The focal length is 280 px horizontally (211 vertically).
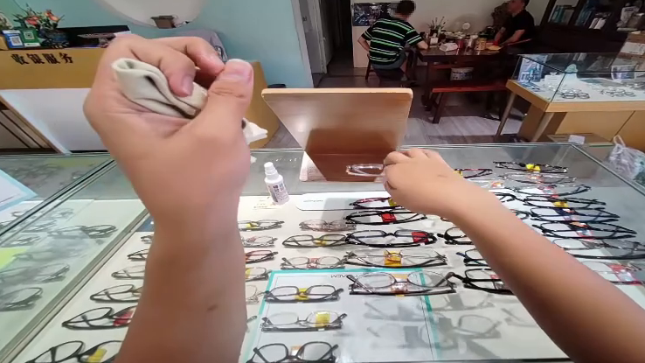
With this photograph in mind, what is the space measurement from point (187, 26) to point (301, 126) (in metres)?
1.547

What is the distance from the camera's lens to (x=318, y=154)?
1.873ft

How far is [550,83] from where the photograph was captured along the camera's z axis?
4.630 ft

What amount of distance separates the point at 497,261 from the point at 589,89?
1.933 m

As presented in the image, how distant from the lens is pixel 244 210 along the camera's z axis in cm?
83.2

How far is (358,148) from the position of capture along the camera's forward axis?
546 mm

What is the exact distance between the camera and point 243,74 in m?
0.159

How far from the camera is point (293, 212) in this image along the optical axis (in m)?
0.798

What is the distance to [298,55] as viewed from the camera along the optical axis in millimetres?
2541

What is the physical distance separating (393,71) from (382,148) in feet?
8.300

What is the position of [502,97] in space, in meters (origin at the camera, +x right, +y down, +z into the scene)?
(1.564, -0.956, 2.114)

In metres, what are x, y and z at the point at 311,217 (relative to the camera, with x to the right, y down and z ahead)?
(-0.024, 0.121, 0.771)

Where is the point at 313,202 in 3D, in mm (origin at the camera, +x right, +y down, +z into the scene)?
(-20, 75, 810)

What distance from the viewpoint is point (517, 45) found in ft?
8.174

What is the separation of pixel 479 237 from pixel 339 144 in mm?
361

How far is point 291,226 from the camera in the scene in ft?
2.481
